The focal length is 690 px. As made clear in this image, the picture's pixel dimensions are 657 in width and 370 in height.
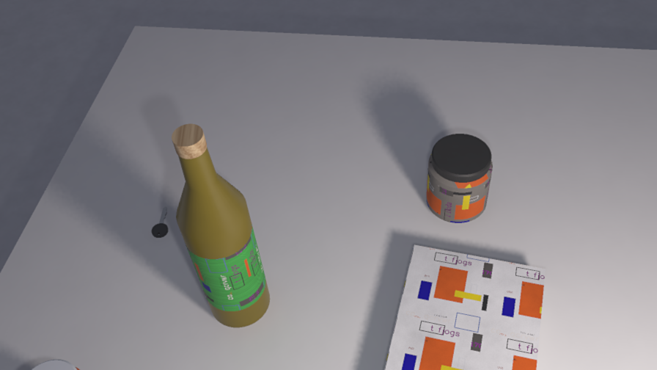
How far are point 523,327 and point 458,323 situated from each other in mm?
73

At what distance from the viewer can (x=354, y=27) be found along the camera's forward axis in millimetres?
2209

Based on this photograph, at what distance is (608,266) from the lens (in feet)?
2.867

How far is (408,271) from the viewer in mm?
849

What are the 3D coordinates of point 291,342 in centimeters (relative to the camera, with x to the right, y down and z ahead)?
(-4.5, 19.0, 83.6)

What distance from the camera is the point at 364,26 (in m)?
2.210

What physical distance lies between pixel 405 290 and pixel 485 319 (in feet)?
0.327

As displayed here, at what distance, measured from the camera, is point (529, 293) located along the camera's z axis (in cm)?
81.8

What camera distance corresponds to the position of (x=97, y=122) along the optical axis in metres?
1.112

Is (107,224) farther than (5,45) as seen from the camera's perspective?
No

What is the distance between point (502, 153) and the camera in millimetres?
1010

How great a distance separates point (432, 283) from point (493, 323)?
86mm

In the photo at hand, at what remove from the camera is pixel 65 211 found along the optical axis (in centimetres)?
99.5

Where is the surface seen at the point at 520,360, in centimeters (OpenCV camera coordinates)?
(21.3, 19.4, 76.4)

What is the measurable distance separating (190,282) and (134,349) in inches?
4.32

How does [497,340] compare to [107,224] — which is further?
[107,224]

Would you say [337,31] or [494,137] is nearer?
[494,137]
